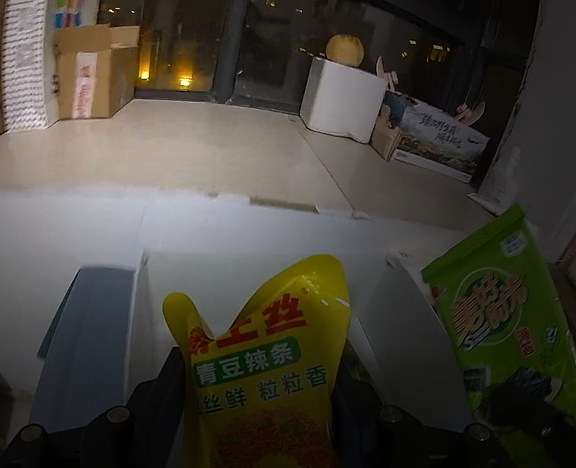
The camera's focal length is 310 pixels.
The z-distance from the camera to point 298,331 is 10 cm.
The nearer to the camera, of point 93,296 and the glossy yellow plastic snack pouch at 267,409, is the glossy yellow plastic snack pouch at 267,409.
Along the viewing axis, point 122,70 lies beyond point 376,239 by 12 cm.
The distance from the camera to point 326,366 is 9 cm.
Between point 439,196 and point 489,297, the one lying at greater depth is point 439,196.
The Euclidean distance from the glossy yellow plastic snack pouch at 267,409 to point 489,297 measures 13 cm.
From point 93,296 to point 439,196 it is 64 cm.
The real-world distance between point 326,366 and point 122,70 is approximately 73 cm.
